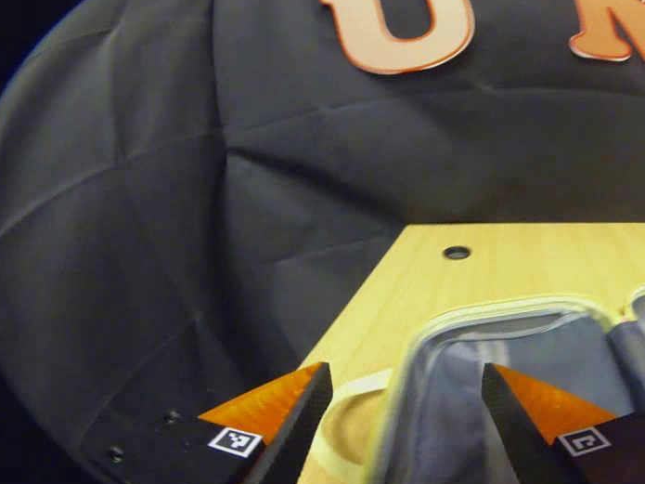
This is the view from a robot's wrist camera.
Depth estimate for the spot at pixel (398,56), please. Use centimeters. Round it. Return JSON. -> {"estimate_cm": 46}
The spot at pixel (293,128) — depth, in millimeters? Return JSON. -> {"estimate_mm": 645}
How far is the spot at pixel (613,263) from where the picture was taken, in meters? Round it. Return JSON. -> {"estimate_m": 0.33}
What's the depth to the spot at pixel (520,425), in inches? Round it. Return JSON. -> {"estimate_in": 3}
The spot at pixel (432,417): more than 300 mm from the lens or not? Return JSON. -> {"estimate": false}
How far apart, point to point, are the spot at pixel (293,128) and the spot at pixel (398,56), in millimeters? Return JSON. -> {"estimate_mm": 295}
